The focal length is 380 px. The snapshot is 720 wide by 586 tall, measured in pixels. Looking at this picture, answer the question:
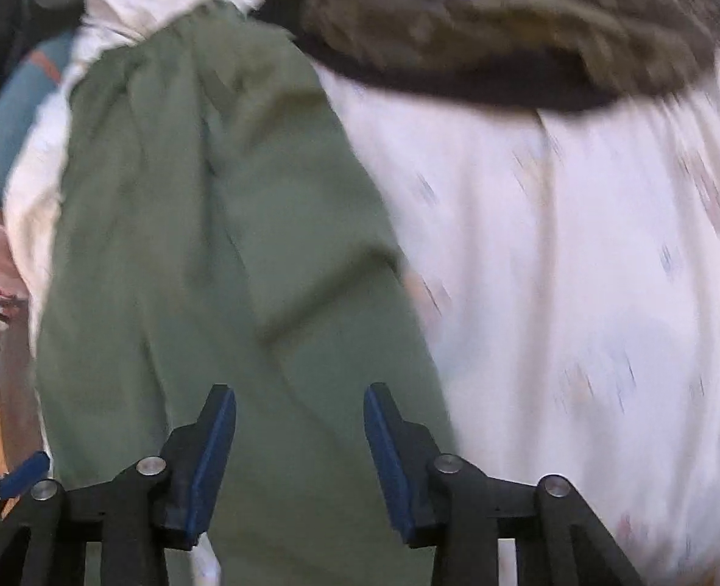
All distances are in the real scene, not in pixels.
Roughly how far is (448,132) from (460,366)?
19.0cm

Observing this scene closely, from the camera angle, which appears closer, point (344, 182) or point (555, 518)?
point (555, 518)

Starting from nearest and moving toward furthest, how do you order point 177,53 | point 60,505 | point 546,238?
point 60,505 < point 546,238 < point 177,53

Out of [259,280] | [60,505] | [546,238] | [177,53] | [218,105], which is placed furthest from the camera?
[177,53]

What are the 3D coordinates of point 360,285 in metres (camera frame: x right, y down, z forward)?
(0.000, -0.006, 0.270)

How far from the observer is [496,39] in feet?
0.810

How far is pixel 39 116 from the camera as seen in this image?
462 millimetres

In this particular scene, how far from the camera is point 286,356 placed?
0.885ft

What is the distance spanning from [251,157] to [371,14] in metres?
0.188

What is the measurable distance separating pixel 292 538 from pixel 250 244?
23.7cm

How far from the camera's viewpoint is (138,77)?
0.442 m

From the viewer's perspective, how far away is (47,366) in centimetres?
32.0

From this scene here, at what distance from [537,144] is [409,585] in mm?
336

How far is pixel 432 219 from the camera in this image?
0.905ft

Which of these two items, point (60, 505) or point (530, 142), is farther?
point (530, 142)

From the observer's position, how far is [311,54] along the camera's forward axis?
36.5 centimetres

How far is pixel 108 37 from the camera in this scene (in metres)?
0.566

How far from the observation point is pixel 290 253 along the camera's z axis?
283mm

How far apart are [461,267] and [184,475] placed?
0.740 feet

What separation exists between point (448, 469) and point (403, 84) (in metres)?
0.327

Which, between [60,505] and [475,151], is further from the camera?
[475,151]

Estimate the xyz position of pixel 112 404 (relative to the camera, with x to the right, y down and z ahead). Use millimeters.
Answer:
(-241, 112, 300)

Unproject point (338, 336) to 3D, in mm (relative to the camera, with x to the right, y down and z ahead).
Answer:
(-15, 31, 264)
